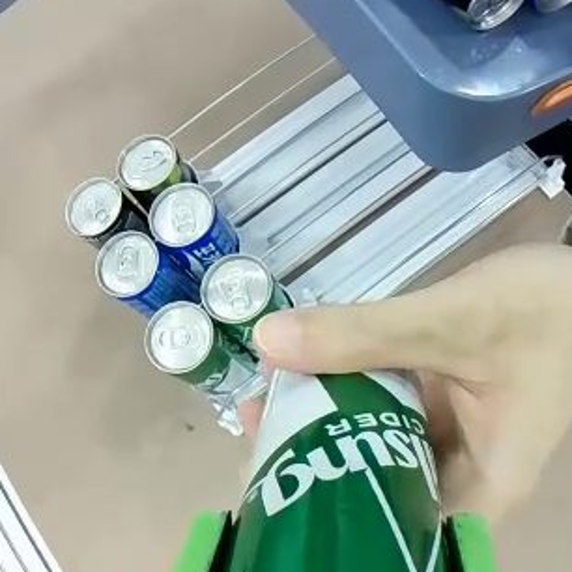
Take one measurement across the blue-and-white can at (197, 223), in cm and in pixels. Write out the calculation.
Real size ≈ 4.8 cm
Edges: (164, 248), (217, 209)
Apparent size = sqrt((217 - 164)^2 + (248 - 209)^2) = 66 px
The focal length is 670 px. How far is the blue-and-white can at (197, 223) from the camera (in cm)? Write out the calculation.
Depth = focal length * real size / apparent size = 670 * 4.8 / 66 = 48.7 cm
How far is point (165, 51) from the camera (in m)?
0.69
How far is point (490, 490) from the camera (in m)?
0.22
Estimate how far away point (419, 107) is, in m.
0.35
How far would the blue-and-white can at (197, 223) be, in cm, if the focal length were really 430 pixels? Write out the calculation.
Depth = focal length * real size / apparent size = 430 * 4.8 / 66 = 31.3 cm
